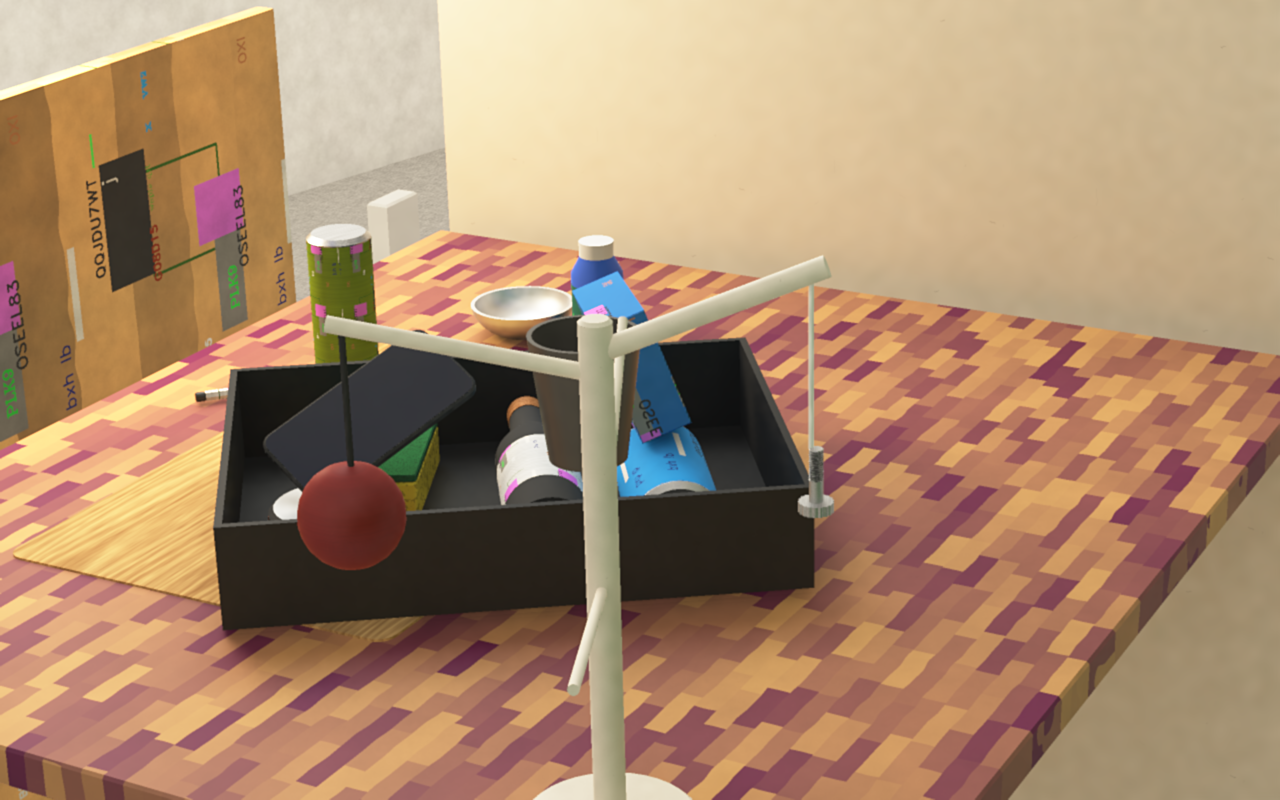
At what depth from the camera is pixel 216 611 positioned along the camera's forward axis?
66.34 inches

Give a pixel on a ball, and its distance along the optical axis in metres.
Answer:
[351,515], 1.313 metres

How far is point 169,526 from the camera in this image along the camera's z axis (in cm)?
181.5

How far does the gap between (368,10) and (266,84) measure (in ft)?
10.610

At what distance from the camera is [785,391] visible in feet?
6.709

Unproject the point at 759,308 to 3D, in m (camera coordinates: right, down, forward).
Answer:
(0.108, -0.083, 2.239)

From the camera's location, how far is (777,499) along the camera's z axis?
1666 millimetres

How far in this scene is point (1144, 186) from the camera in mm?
2141

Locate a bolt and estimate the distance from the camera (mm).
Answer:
(816, 497), 1311 mm

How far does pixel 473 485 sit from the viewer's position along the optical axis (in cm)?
186.5

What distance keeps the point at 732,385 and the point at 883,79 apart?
0.417 m

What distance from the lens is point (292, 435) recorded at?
1771 millimetres

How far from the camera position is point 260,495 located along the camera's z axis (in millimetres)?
1856

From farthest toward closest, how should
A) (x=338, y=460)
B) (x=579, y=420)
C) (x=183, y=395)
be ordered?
(x=183, y=395) > (x=338, y=460) > (x=579, y=420)

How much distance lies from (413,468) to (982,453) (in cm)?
44.2

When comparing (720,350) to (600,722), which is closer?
(600,722)

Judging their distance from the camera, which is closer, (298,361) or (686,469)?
(686,469)

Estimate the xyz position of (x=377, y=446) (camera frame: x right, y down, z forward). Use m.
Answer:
(-0.187, 0.033, 1.764)

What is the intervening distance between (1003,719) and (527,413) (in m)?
0.507
